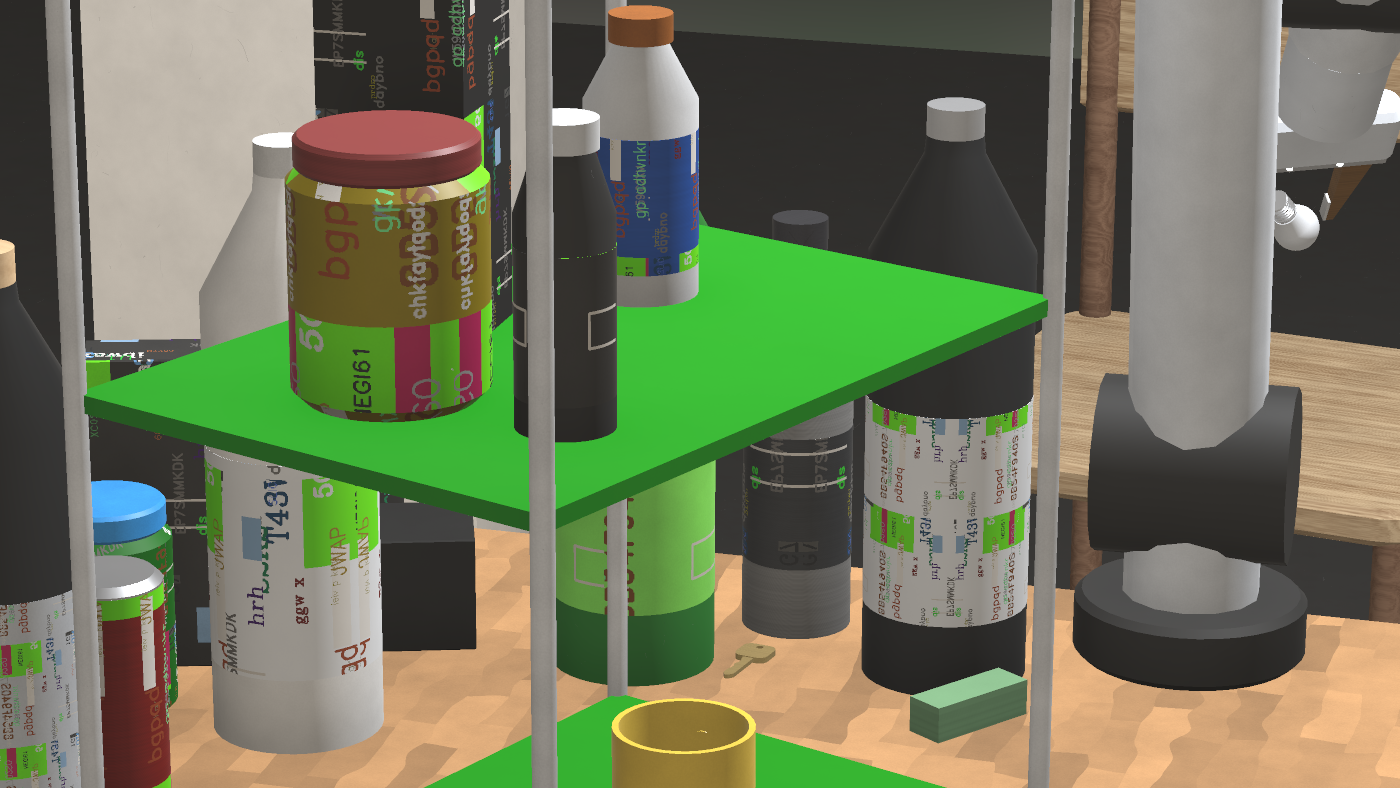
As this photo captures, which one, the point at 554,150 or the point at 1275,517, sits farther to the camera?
the point at 1275,517

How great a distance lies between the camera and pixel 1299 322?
517.4 centimetres

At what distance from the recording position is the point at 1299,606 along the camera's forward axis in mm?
2200

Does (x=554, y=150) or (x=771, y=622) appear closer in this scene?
(x=554, y=150)

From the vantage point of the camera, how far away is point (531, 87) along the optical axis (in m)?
1.57

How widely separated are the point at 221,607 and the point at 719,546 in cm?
231.6

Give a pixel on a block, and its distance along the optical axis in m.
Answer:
(968,705), 2.114 m

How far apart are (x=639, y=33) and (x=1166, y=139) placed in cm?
34.1

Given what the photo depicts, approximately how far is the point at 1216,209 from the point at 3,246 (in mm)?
627

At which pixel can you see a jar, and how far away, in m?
[389,265], 1.711 m

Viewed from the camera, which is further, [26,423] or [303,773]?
[303,773]

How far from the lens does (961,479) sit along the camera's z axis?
2.13 m

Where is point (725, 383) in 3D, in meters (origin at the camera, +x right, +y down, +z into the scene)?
(0.011, -0.005, 1.792)

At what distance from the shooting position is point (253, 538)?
2.06 m

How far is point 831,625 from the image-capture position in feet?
7.38

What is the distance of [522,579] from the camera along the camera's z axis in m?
2.33

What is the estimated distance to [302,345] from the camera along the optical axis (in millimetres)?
1741

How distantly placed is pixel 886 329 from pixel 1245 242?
0.31 m

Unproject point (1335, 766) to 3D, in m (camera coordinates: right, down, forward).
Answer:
(0.322, 0.189, 2.079)
